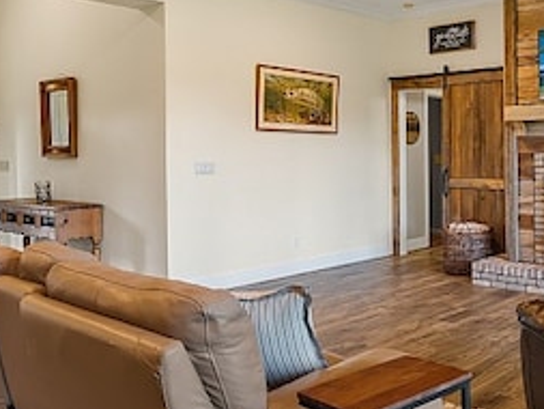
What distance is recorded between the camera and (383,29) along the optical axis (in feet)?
25.3

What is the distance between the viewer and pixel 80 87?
7086 millimetres

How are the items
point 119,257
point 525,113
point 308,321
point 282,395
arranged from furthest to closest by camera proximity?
point 119,257 > point 525,113 > point 308,321 > point 282,395

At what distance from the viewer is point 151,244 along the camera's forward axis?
6.20 meters

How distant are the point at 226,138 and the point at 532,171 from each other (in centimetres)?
291

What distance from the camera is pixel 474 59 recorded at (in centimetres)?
685

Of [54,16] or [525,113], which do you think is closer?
[525,113]

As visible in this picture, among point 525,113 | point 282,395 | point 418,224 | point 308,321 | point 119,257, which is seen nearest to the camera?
point 282,395

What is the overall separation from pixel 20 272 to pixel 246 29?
432 centimetres

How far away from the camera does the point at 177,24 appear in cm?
596

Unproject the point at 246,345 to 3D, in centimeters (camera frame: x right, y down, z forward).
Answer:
(-5, 36, 180)

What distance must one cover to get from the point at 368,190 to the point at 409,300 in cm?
231

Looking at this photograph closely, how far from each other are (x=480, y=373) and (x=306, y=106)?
3.92 meters

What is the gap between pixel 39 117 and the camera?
7778 mm

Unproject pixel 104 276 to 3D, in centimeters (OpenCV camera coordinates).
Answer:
(-47, 20, 211)

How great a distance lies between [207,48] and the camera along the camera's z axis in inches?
242

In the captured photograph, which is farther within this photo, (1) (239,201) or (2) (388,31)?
(2) (388,31)

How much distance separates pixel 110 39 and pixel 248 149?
1.67 m

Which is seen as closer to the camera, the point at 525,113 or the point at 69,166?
the point at 525,113

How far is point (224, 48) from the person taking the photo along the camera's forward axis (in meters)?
6.27

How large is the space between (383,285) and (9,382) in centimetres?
409

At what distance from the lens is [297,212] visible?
22.8 ft

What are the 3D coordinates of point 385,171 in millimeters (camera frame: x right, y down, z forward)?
(1401, -409, 7818)
